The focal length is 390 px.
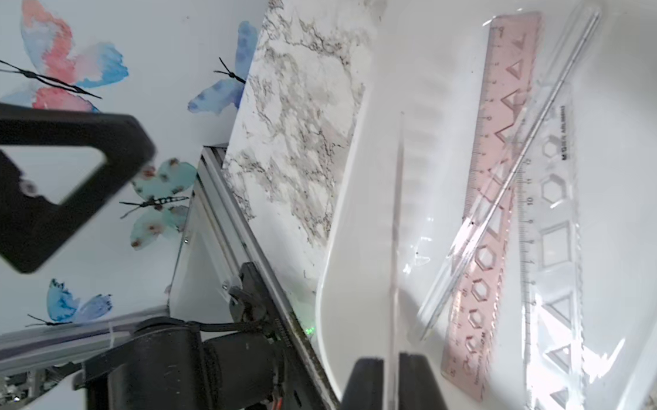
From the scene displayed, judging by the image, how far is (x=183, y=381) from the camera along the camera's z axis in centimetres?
34.4

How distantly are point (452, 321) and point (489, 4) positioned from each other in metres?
0.175

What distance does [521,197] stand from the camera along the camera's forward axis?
20.4cm

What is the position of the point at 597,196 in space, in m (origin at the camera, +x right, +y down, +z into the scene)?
(0.128, -0.003, 0.173)

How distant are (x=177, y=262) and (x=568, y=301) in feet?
1.998

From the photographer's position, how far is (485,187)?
0.728 feet

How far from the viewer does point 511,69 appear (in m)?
0.204

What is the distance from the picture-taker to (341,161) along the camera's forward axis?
0.338 meters

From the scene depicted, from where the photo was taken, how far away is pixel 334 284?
252 mm

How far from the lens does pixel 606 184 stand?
0.169 meters

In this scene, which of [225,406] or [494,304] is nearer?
[494,304]

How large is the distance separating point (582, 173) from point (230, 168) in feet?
1.414

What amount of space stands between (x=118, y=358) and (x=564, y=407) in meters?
0.313

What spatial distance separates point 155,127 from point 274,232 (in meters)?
0.244

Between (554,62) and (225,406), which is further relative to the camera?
(225,406)

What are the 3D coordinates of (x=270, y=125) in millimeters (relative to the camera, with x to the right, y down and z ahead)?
(-60, -83, 438)

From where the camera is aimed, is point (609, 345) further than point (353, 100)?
No

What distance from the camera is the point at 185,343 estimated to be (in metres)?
0.359

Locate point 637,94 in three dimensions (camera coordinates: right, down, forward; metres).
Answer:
(0.139, -0.046, 0.157)

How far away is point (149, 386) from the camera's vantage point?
0.332 m

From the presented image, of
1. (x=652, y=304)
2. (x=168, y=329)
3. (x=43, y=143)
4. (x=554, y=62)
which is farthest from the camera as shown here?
(x=168, y=329)

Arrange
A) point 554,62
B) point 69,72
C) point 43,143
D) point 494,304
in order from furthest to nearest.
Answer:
point 69,72, point 494,304, point 554,62, point 43,143

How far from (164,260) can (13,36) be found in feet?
1.155
